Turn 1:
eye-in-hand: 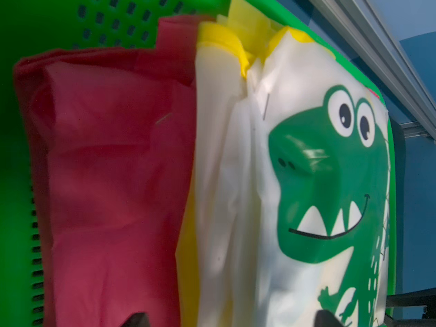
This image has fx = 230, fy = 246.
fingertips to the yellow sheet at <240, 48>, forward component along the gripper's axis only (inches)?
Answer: 1.9
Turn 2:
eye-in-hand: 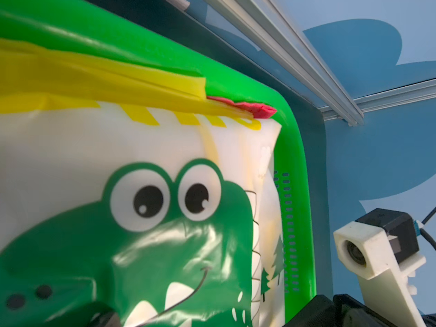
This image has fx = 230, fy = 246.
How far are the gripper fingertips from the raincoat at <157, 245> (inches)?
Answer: 1.6
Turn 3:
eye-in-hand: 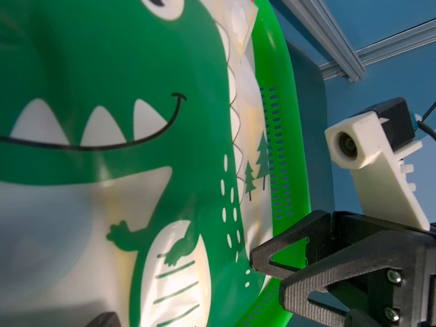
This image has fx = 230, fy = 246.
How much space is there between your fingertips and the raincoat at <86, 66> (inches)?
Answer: 4.1
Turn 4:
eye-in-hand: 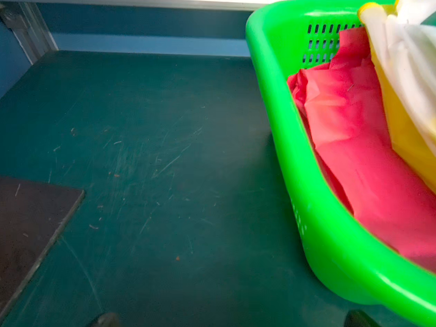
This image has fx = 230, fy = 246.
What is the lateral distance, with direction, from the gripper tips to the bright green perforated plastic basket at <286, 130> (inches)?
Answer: 0.9 right
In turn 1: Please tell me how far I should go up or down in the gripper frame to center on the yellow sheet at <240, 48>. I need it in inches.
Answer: 3.5 up
